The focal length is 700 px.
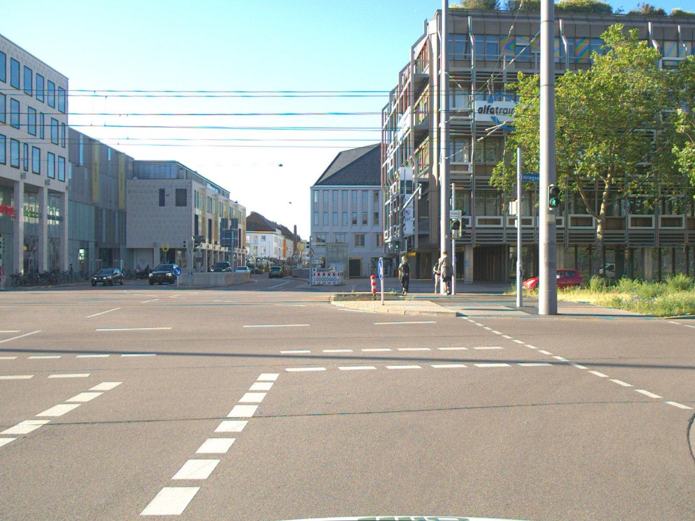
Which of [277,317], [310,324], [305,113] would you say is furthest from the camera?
[305,113]

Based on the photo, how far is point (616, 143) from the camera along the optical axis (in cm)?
4551

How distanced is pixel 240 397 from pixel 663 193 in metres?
55.0

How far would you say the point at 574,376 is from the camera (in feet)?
30.5

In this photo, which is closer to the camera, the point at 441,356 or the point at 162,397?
the point at 162,397

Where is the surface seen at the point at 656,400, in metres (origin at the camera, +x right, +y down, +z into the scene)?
(3.48, 1.51, 7.79)

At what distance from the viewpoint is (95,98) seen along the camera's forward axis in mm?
23111

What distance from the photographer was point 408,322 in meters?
16.0

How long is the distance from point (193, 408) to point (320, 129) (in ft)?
55.9

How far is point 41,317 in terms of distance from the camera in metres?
17.5

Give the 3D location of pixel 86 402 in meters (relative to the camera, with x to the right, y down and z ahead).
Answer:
(-2.75, 1.43, 7.54)

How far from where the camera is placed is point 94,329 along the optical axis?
14836mm

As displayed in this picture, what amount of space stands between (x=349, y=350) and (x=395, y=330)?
2.98 meters

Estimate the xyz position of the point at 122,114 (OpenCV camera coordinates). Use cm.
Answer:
(-820, -507, 2595)

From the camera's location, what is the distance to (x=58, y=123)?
247ft

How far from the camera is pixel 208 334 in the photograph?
45.4 ft

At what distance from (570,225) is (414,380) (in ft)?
162

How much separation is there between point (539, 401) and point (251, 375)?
3685mm

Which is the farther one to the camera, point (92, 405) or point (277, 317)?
point (277, 317)

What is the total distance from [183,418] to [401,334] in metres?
7.41

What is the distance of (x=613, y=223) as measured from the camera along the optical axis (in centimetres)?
5621

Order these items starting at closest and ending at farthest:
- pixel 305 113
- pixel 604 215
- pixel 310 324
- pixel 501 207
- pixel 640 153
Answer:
pixel 310 324 < pixel 305 113 < pixel 640 153 < pixel 604 215 < pixel 501 207

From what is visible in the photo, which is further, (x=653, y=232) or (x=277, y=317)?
(x=653, y=232)
